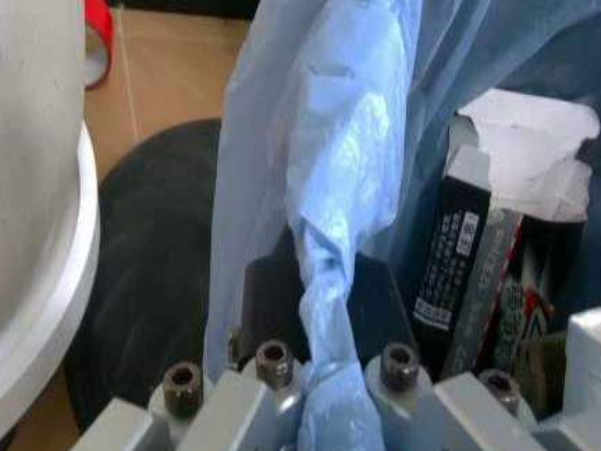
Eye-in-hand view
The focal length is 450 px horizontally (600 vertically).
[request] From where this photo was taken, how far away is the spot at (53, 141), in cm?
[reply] About 25.5 centimeters.
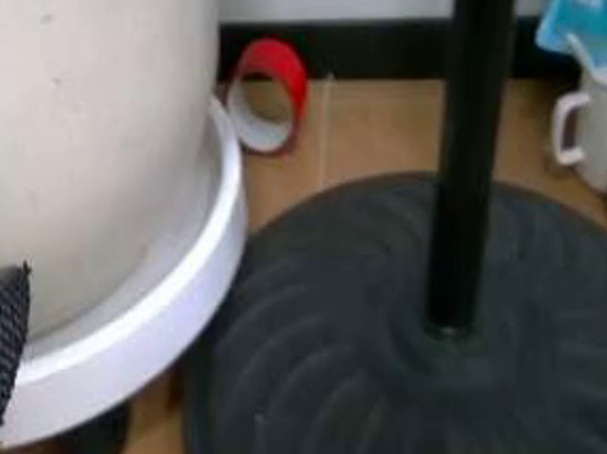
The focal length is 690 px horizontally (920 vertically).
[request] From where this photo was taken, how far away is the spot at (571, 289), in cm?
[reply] About 57.8 centimeters.
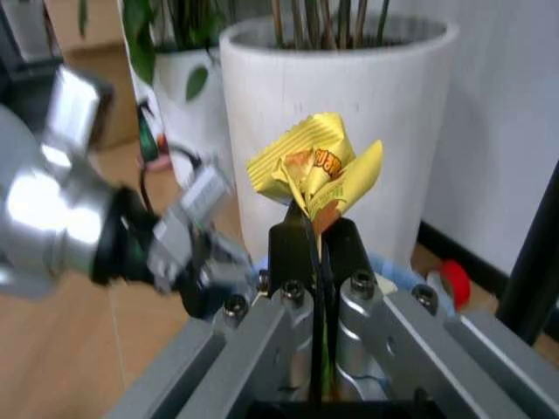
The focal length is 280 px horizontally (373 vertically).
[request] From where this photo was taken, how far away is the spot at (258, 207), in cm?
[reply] About 51.9 centimeters.
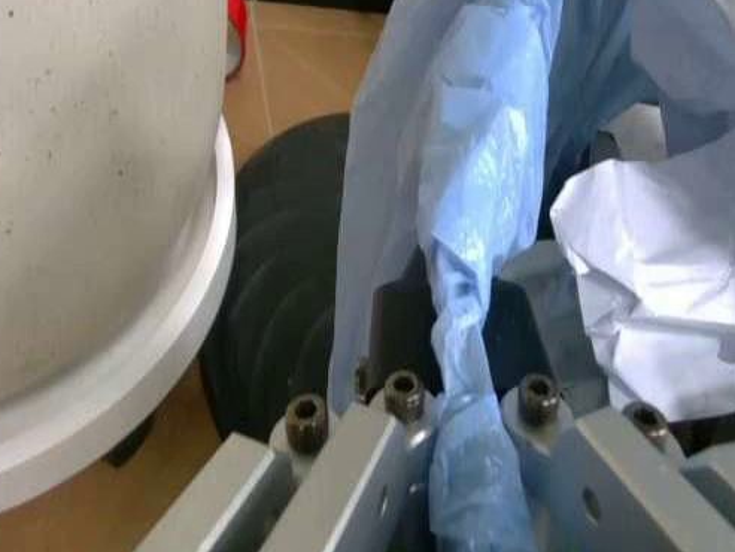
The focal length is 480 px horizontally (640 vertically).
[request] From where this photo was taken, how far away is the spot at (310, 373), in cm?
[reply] About 43.7 centimeters.
